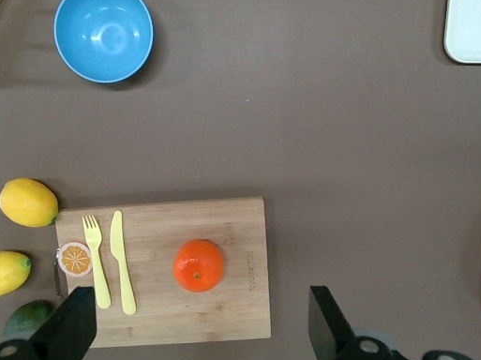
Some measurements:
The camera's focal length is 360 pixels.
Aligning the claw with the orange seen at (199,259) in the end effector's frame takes 2.9 cm to the left and 11.4 cm down.
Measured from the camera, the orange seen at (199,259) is 52.1 cm away.
